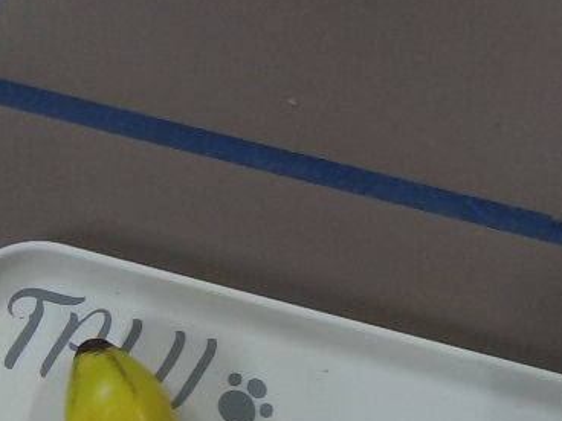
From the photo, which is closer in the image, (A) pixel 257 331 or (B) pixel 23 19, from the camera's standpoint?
(A) pixel 257 331

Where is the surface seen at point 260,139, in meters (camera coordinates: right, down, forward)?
(-0.008, -0.027, 0.272)

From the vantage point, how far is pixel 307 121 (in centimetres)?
27.2

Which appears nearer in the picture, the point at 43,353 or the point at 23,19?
the point at 43,353

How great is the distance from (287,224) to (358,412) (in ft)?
0.24

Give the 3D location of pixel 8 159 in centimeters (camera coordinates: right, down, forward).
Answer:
(-10.3, -1.9, 27.7)

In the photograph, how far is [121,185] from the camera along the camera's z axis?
0.27 metres

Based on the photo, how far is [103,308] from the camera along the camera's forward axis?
0.866 feet

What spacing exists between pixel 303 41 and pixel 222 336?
117 millimetres

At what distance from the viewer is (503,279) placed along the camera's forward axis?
0.26 meters

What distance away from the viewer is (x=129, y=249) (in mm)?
269

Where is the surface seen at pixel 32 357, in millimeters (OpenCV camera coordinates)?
(-91, 54, 263)

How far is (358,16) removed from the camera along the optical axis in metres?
0.28

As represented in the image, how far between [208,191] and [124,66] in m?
0.06

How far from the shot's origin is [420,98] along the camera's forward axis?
271mm

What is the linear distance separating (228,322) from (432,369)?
0.08m

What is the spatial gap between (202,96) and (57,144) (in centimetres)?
5.8

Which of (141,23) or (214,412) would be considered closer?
(214,412)

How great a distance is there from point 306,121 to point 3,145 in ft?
0.38

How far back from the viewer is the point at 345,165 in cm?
26.9

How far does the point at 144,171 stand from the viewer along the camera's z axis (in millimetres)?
273
